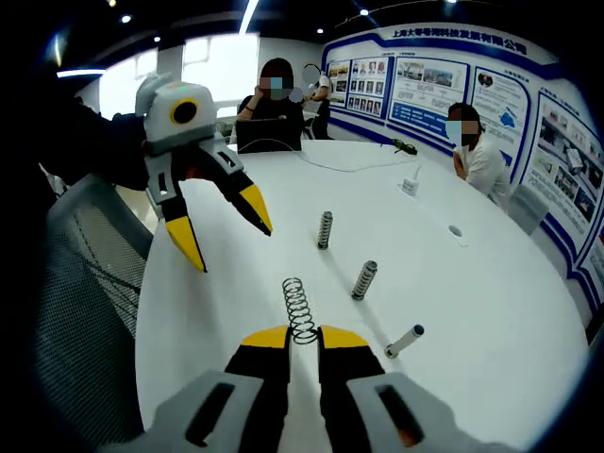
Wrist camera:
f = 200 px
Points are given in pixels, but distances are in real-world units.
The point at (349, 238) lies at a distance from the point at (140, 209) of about 91.8 inches.
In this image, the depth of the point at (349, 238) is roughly 12.2 inches.
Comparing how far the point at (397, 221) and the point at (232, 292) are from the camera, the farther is the point at (397, 221).
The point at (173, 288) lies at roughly 8.1 inches from the camera.
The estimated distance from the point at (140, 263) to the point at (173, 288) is 4.3 inches.
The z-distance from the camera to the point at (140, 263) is 9.4 inches.
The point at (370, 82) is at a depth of 93.8 inches.
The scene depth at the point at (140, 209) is 64.5 inches.
